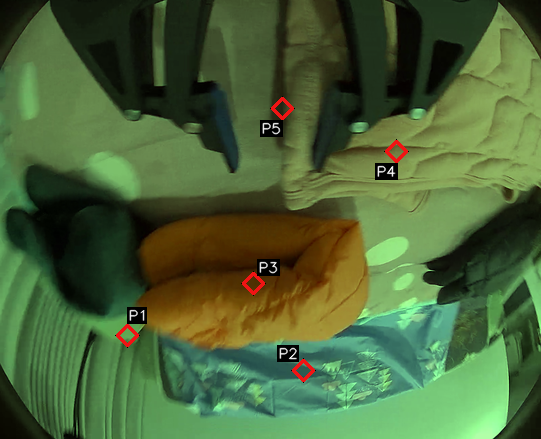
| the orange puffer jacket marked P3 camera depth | 0.160m |
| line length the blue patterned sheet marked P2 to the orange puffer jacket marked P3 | 0.818m |
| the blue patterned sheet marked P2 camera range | 0.704m |
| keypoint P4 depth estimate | 0.107m |
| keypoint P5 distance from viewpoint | 0.120m |
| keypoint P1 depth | 0.688m |
